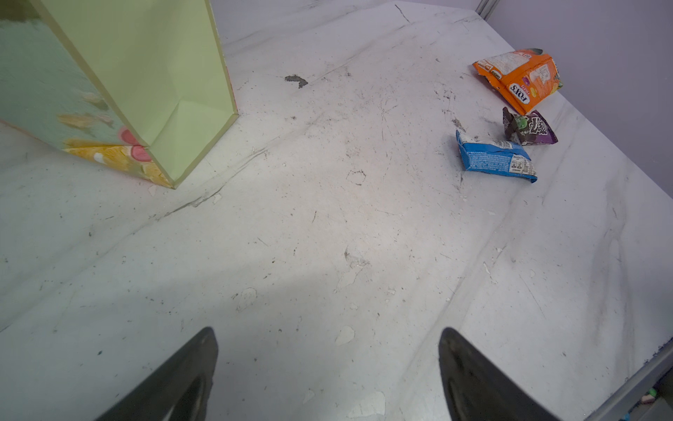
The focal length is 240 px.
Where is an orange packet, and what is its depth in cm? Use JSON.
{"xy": [522, 72], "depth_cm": 44.0}
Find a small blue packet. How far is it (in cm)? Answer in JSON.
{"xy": [494, 156], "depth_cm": 32.1}
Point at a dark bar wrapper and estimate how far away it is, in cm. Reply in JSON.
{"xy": [527, 129], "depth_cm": 35.3}
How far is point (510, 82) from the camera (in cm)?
43.9
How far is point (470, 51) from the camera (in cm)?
51.6
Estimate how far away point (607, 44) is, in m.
0.492
